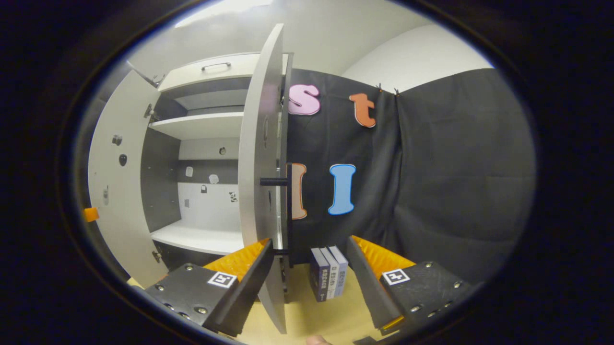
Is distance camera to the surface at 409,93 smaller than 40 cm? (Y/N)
N.
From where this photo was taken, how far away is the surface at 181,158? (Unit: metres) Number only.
0.539
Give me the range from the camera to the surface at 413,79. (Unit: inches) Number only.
28.4
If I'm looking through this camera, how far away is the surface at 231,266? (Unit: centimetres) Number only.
8.6
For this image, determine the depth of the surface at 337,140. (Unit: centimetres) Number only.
81.3
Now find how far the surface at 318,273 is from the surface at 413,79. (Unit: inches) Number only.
57.5
